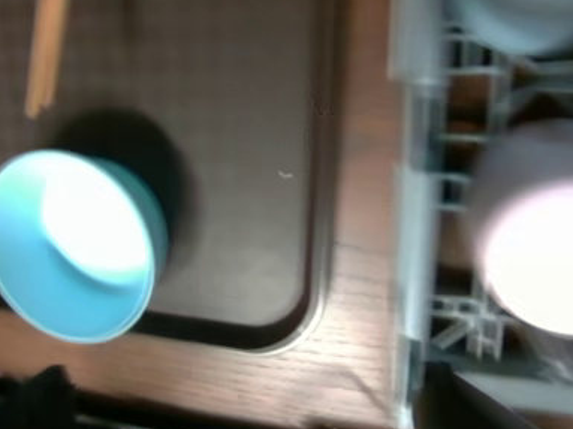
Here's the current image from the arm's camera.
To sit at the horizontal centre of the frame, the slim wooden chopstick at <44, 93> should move right.
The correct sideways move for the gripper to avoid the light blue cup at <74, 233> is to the right.
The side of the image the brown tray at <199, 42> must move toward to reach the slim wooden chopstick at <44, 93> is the left.
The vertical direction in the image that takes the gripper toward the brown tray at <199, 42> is up.
